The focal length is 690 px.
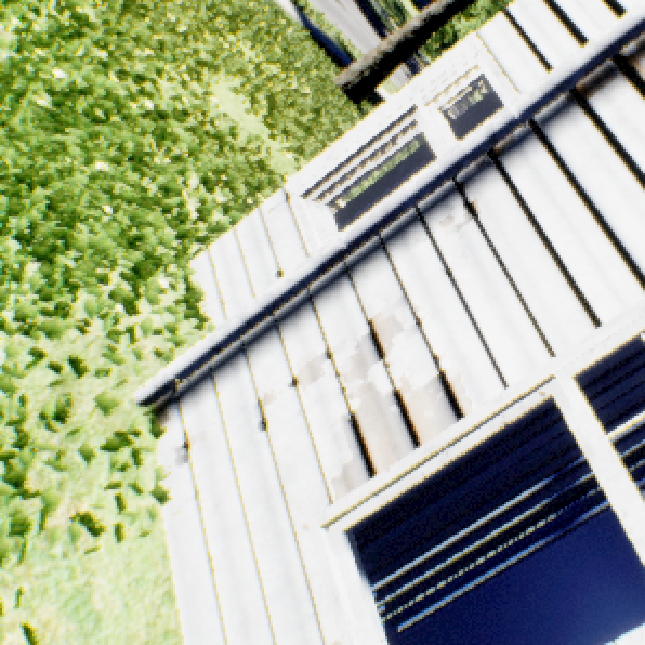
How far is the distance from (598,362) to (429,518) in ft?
3.43

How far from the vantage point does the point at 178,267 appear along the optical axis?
5.00m

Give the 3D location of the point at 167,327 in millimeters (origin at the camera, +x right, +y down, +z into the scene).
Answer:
(-872, 5, 4468)

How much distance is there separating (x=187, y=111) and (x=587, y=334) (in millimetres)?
5660

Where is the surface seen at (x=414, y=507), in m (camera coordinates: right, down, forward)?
(0.44, 0.83, 3.23)

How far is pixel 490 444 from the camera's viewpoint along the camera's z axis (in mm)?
3085

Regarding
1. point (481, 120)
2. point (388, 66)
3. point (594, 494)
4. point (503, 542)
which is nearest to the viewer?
point (594, 494)

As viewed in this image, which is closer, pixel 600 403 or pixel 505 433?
pixel 600 403

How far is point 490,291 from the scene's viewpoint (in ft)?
9.55

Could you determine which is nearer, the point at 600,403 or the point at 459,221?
the point at 600,403

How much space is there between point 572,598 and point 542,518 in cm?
485

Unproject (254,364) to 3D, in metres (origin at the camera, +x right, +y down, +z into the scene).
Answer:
(-0.30, 0.19, 3.68)

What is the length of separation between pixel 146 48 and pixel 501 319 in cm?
598

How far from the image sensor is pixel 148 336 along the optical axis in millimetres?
4278

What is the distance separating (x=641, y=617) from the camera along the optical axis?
324 inches

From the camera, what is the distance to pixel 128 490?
368cm

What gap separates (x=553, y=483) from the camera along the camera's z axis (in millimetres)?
2777

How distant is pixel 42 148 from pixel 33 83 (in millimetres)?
836

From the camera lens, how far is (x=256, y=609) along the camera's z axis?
10.7 feet

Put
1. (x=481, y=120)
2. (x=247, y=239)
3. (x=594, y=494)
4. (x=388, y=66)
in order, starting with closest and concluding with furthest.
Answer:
(x=594, y=494), (x=481, y=120), (x=247, y=239), (x=388, y=66)

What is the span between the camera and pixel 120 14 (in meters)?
7.66

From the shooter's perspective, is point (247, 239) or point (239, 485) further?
point (247, 239)

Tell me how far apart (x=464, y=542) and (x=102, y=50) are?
18.6ft
